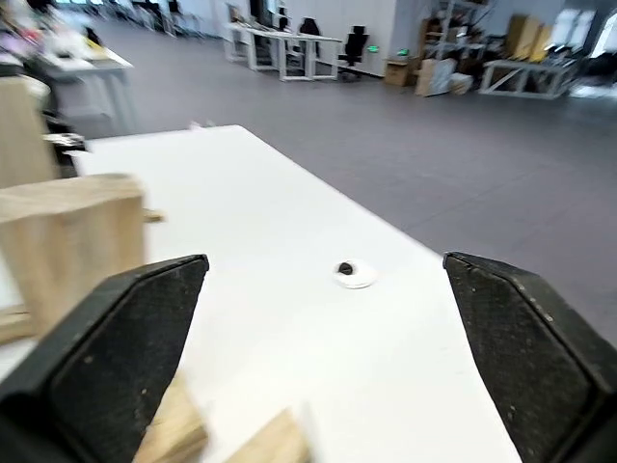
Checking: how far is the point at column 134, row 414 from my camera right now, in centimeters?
6.4 cm
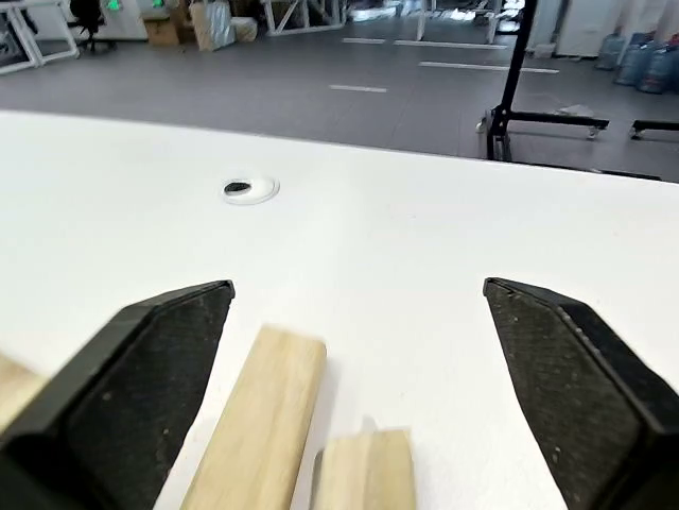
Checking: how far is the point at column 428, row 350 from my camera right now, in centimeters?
18.8 cm
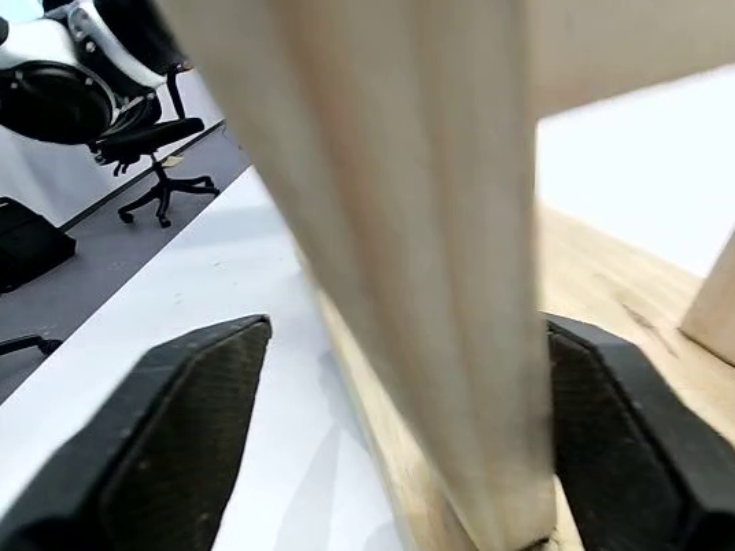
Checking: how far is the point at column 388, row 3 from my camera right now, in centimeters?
3.9 cm
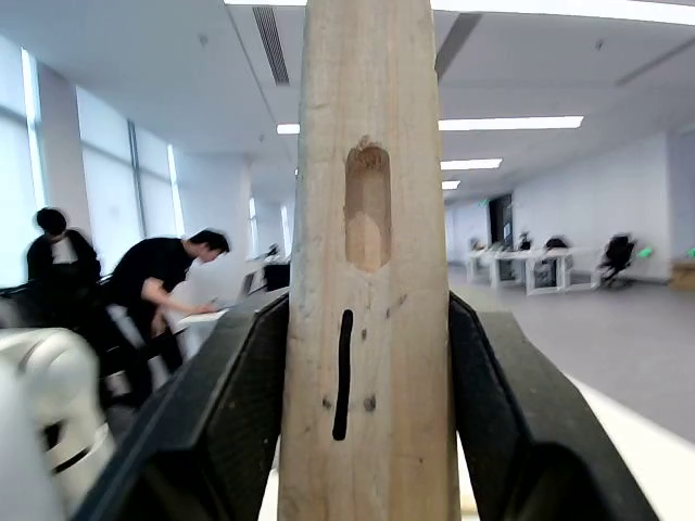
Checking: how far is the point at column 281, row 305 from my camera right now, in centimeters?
8.0 cm
